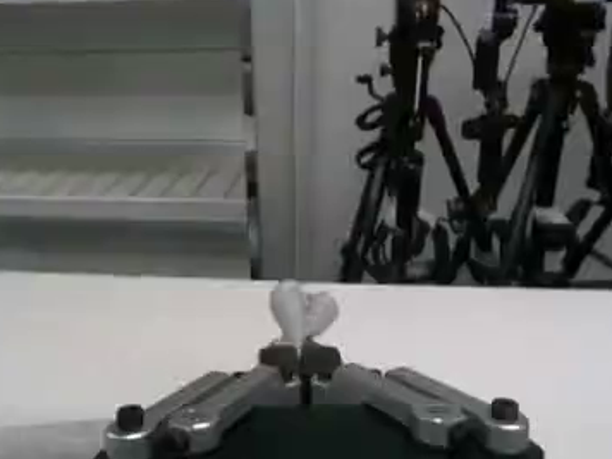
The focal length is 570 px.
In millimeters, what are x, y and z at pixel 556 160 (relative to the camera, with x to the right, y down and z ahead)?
(453, -125, 1049)

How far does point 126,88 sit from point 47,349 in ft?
3.141

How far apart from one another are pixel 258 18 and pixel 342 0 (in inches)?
22.98

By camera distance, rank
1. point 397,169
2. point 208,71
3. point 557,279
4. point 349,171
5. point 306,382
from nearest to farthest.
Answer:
point 306,382 → point 397,169 → point 557,279 → point 208,71 → point 349,171

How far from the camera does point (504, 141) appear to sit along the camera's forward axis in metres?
1.062

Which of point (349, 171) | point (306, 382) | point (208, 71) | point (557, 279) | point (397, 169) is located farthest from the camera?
point (349, 171)

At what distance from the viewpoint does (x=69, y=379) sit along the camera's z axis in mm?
440

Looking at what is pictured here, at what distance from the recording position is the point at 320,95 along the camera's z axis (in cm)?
138.9

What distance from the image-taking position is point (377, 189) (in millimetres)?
1021

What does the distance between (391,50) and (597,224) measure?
566 millimetres

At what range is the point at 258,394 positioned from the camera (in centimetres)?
16.5

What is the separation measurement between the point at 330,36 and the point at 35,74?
2.310 feet

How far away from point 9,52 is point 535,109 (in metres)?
1.151

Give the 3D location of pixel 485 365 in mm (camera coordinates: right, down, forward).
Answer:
(143, 108, 457)

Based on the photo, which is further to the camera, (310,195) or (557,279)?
(310,195)

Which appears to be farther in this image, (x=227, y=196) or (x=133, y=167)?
(x=133, y=167)

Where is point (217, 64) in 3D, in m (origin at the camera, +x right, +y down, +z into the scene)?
(-0.199, -0.368, 1.268)

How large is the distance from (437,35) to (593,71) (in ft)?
1.407

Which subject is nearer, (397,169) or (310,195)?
(397,169)

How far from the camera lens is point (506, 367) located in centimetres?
45.5

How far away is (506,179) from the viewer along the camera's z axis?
1063mm

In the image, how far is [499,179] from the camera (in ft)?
3.416

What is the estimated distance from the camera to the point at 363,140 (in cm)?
140.9
